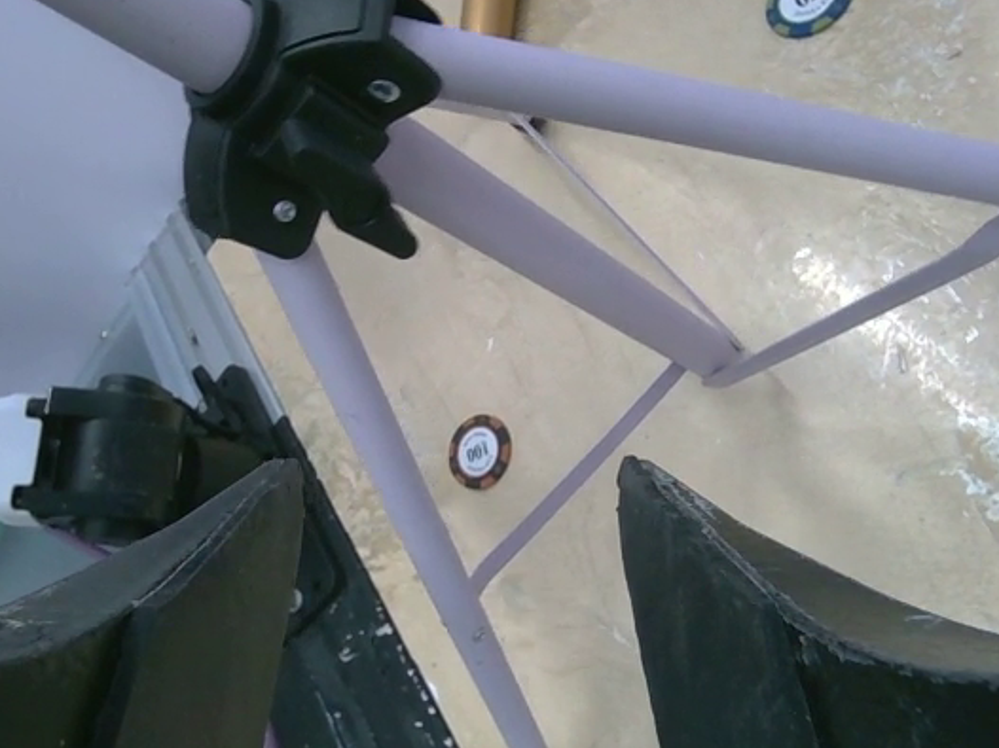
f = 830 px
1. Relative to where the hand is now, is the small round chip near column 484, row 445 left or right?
right
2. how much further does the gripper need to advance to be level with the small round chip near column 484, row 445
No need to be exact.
0.19 m
